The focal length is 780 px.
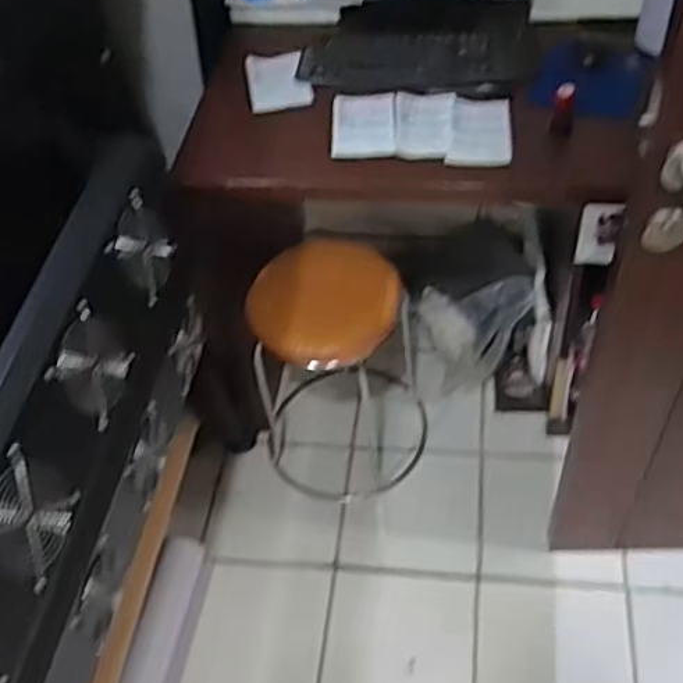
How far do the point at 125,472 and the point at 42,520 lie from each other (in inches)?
7.82

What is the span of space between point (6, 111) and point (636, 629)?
144.7cm

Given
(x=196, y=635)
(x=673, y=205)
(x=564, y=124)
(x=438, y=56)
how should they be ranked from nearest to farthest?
(x=673, y=205) < (x=564, y=124) < (x=438, y=56) < (x=196, y=635)

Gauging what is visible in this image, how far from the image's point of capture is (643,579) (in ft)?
5.096

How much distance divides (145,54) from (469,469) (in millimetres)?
1147

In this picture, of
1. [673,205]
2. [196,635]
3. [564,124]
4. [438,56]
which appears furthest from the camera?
[196,635]

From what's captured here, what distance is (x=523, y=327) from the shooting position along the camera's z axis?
1791 millimetres

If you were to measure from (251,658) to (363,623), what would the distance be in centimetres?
23.4

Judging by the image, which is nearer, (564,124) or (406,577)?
(564,124)

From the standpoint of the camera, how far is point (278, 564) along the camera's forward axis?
1659mm

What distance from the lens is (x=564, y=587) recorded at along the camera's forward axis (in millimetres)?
1535

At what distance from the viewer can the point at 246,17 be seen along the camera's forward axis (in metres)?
1.631

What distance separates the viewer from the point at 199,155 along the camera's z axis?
1391 millimetres

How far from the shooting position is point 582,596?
5.007ft

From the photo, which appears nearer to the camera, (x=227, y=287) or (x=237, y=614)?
(x=237, y=614)

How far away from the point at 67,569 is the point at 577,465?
2.841 feet

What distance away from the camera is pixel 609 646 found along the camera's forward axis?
146.3 centimetres

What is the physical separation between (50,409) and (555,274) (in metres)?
1.197

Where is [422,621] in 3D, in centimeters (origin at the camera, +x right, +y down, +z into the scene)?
(16.6, 57.2, 155.6)

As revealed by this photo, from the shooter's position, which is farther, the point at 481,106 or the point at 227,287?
the point at 227,287

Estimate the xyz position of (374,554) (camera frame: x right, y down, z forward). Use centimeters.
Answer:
(7.4, 46.3, 166.6)

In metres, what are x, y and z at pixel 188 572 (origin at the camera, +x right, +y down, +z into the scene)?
(-0.320, 0.488, 1.638)

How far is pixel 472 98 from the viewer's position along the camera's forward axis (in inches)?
55.46
